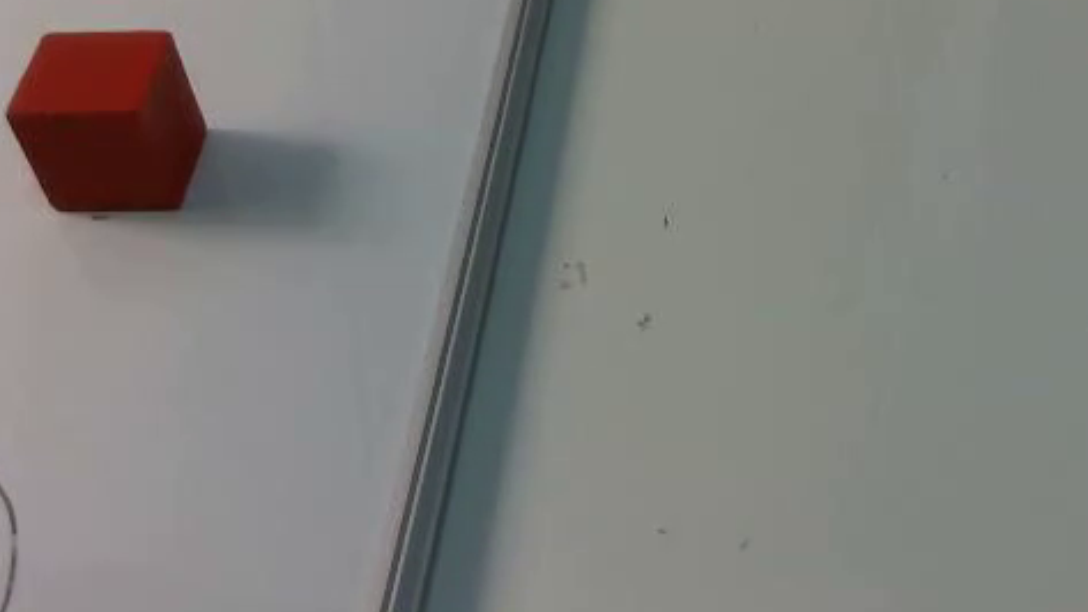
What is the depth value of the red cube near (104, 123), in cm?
I'd estimate 51.9 cm.

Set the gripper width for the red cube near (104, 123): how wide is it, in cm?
I'd put it at 7.1 cm.

